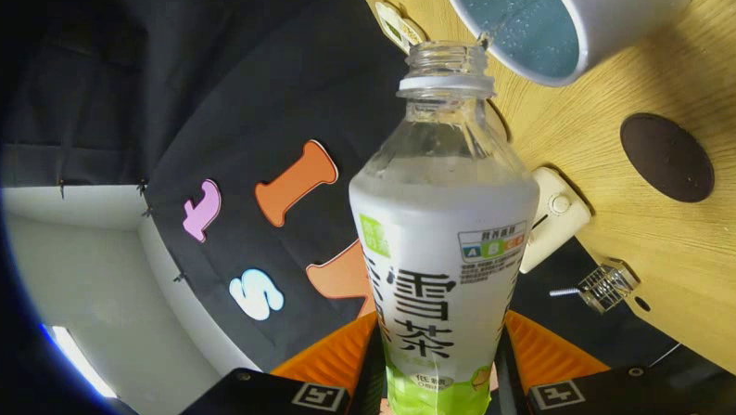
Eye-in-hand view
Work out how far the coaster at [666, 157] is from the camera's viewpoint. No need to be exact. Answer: About 146 millimeters
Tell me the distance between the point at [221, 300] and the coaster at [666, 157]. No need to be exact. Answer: About 1443 millimeters
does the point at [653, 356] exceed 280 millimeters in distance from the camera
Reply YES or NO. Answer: YES
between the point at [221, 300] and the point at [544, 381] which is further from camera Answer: The point at [221, 300]
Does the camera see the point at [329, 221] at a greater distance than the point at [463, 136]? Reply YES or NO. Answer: YES
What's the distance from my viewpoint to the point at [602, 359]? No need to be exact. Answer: About 617 millimeters
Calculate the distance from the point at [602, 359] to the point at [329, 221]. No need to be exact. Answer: About 986 millimeters
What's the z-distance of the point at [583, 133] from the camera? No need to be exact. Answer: About 253 millimeters
